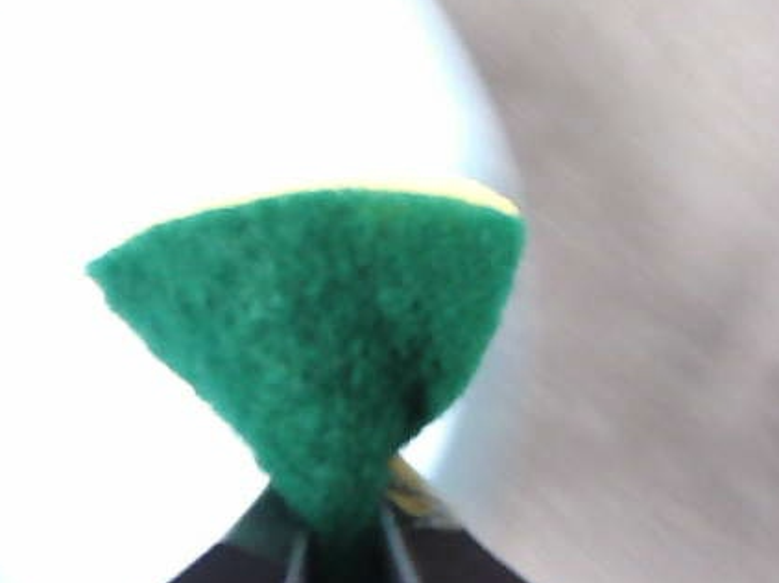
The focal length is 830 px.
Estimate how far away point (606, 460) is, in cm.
25.0
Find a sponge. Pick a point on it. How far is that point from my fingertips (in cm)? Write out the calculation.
Where the fingertips would meet: pixel (342, 468), depth ≈ 13.4 cm
Sponge: pixel (331, 314), depth ≈ 10.2 cm
Forward = object depth − fingertip depth = 10.2 − 13.4 = -3.2 cm
Right of the fingertips ≈ -0.1 cm
Down from the fingertips ≈ -2.5 cm
Distance = √(forward² + right² + down²) = √((-3.2)² + (-0.1)² + (-2.5)²) = 4.1 cm
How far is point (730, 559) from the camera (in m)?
0.234
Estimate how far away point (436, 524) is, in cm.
10.3
